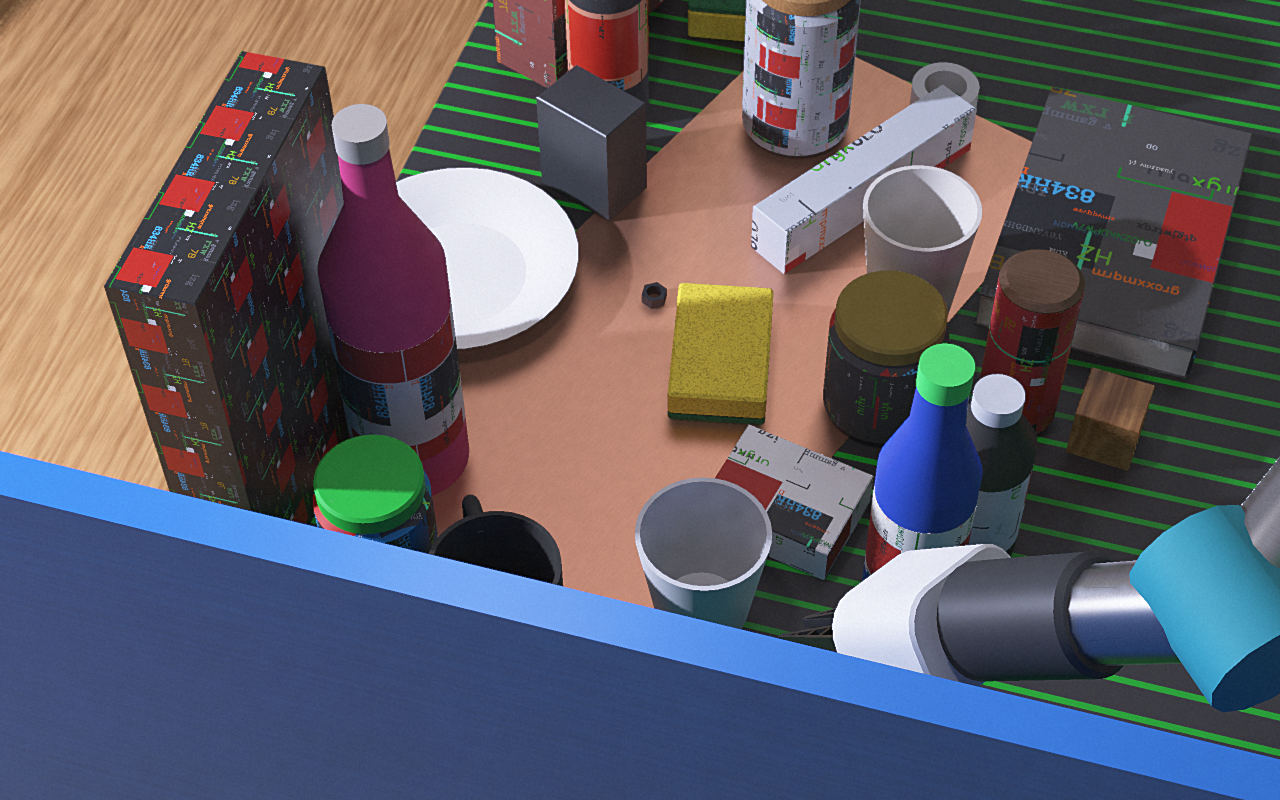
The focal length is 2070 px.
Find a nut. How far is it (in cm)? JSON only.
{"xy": [654, 290], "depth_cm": 145.3}
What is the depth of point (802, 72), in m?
1.466
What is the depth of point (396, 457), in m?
1.217
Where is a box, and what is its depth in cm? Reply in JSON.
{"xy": [240, 296], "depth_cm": 113.8}
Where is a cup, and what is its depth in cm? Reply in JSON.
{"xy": [703, 549], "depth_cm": 129.0}
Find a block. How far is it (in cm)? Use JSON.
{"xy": [1109, 418], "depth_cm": 133.1}
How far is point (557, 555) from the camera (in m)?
1.204
